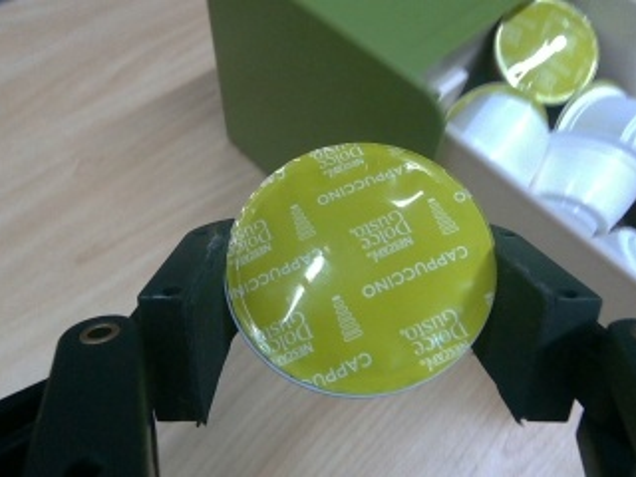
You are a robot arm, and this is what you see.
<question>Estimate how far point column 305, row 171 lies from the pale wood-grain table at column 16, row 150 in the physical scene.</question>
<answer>~10.8 inches</answer>
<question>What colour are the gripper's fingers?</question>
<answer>Black</answer>
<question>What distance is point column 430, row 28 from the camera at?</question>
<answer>~6.1 inches</answer>
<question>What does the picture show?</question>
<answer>A black gripper holds a green-lidded Dolce Gusto cappuccino capsule above a pale wood-grain surface, beside an open green box of more capsules.</answer>
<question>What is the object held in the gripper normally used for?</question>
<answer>It is used in a capsule coffee machine to make a cappuccino.</answer>
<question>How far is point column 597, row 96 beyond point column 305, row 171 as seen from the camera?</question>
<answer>~4.9 inches</answer>
